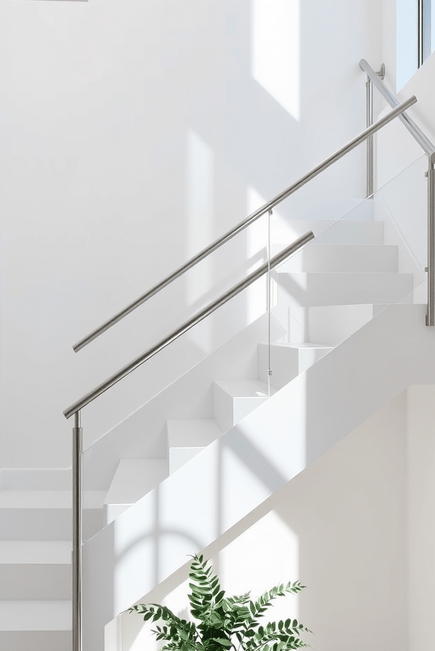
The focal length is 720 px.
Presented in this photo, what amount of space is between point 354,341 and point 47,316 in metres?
2.10

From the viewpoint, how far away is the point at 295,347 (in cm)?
302

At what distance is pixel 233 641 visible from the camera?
352 centimetres

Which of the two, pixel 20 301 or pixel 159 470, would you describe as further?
pixel 20 301

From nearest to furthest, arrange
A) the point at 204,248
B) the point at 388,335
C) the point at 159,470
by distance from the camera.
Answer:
the point at 388,335 → the point at 159,470 → the point at 204,248

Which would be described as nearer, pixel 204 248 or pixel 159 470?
pixel 159 470

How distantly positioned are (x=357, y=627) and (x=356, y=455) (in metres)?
0.89

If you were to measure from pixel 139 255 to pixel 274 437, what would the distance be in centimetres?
183

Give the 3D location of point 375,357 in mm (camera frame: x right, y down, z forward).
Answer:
(671, 136, 3044)

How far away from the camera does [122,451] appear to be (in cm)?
396

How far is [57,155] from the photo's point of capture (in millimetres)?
4393

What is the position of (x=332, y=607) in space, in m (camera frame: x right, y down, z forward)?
(0.60, 1.47, 3.75)

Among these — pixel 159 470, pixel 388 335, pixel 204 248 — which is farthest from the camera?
pixel 204 248

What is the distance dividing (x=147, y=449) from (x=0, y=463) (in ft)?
3.18

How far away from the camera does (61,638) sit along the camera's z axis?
3.15 meters

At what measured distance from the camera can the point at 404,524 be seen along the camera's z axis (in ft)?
12.4

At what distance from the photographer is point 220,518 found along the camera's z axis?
2990mm

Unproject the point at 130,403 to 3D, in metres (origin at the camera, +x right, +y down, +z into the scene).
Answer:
(-0.52, 0.47, 4.37)

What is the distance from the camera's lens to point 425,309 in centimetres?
308

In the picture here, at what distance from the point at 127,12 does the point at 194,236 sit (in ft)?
4.73

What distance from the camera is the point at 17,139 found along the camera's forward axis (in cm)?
438

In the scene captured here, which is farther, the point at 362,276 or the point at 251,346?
the point at 251,346

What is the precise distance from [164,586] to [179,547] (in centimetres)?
83
